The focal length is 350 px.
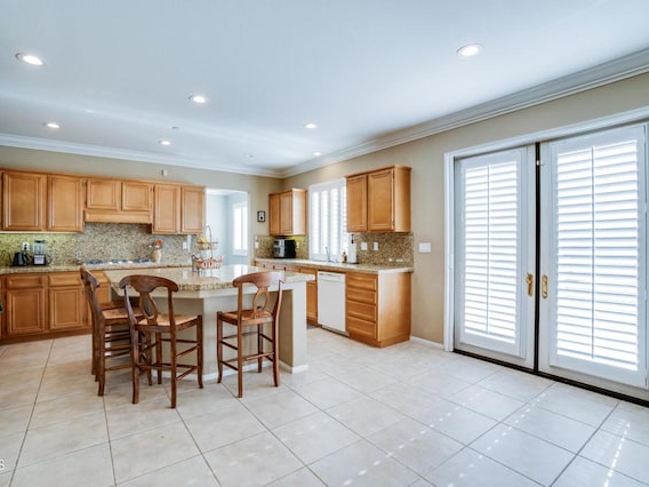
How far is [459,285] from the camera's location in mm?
4036

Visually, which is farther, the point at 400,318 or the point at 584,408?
the point at 400,318

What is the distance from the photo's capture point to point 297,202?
635 cm

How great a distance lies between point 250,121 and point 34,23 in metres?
2.19

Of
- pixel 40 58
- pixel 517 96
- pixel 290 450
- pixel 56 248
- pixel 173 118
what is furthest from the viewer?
pixel 56 248

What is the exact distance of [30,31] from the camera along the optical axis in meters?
2.34

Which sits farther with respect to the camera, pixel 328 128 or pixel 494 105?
pixel 328 128

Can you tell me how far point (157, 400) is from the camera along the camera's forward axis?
2.79 m

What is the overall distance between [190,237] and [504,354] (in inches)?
198

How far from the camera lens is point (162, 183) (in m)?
5.49

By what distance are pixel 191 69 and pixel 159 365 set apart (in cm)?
246

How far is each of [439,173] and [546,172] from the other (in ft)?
3.77

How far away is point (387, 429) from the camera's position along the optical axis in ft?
7.87

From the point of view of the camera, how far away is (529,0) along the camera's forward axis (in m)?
2.09

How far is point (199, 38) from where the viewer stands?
8.06 ft

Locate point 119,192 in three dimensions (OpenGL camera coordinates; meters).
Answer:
(-3.06, 0.76, -5.16)

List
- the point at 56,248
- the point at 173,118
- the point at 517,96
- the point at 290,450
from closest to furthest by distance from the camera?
1. the point at 290,450
2. the point at 517,96
3. the point at 173,118
4. the point at 56,248

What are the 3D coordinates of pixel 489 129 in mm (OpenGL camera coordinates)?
(1750, 1206, -3714)

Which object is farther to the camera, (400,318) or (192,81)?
(400,318)

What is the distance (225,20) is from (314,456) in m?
2.80

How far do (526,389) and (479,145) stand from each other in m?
2.45

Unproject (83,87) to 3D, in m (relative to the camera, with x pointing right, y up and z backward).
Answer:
(-2.21, 1.44, -3.18)

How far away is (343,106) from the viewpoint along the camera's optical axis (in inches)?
147
